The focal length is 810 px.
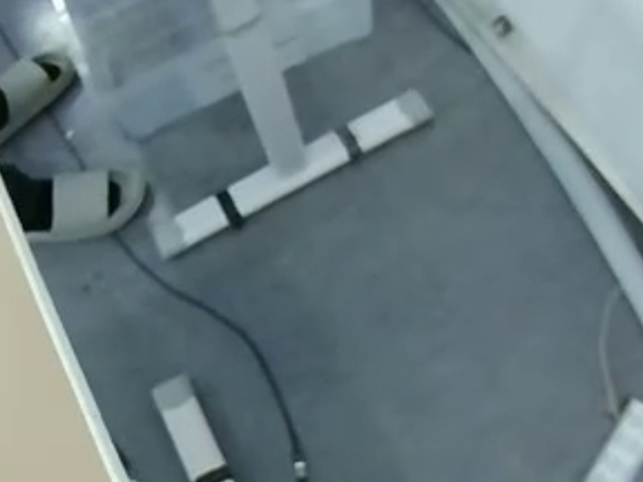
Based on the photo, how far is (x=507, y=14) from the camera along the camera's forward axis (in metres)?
1.418

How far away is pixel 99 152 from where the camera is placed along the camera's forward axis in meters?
1.514

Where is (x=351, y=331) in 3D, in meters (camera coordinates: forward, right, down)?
(1.329, 0.051, 0.147)

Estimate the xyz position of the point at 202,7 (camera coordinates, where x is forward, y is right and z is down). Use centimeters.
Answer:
(153.3, -22.1, -46.0)

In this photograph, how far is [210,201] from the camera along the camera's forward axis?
143.5 cm

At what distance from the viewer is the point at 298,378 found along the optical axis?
130.7 cm

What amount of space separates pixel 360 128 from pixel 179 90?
0.337 m

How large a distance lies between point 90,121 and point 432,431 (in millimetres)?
878

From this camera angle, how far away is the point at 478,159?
56.10 inches

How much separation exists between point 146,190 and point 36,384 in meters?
1.138

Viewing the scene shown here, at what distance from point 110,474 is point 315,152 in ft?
3.746

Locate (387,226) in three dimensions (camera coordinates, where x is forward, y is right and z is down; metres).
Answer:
(1.393, 0.114, -0.026)

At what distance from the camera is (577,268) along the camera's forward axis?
133.2cm

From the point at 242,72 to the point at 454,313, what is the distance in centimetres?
52.9

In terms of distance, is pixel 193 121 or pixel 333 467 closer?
pixel 333 467

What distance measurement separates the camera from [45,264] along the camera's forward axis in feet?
4.708

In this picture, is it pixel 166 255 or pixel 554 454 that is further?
pixel 166 255

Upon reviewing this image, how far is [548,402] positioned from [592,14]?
603 millimetres

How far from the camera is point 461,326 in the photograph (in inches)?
51.70

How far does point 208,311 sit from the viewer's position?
136.6cm
